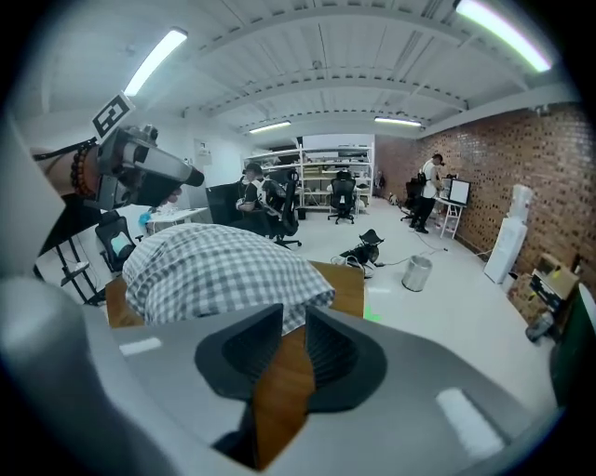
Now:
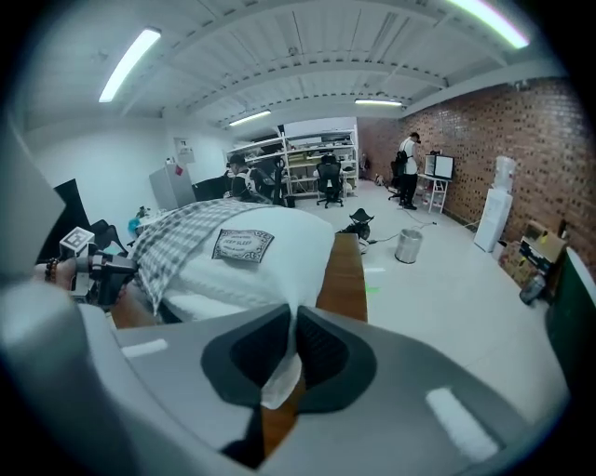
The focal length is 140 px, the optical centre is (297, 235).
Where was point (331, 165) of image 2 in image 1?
[345, 181]
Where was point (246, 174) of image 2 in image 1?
[260, 183]
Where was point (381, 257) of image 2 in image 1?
[387, 282]
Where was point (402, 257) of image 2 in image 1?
[409, 285]
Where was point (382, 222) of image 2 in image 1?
[392, 245]
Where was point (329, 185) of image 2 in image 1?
[341, 201]
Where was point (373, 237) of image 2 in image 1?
[382, 260]
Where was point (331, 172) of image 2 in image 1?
[344, 188]
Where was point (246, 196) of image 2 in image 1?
[257, 206]
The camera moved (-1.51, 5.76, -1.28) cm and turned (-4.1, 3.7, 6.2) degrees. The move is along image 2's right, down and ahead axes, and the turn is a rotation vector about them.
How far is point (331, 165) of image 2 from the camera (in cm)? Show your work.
Same point in image 1: (345, 181)
Lens distortion: small
Corrected for the turn = (345, 181) rotated by (4.1, -3.7, -6.2) degrees = (330, 166)
Parallax in x = 330 - 331 = -1 px, too small to triangulate
Depth by eye ≈ 262.9 cm
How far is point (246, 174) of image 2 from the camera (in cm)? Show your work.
Same point in image 1: (260, 183)
Lens distortion: small
Corrected for the turn = (260, 183) rotated by (4.1, -3.7, -6.2) degrees = (243, 175)
Parallax in x = 243 - 246 = -3 px, too small to triangulate
Depth by eye ≈ 145.0 cm
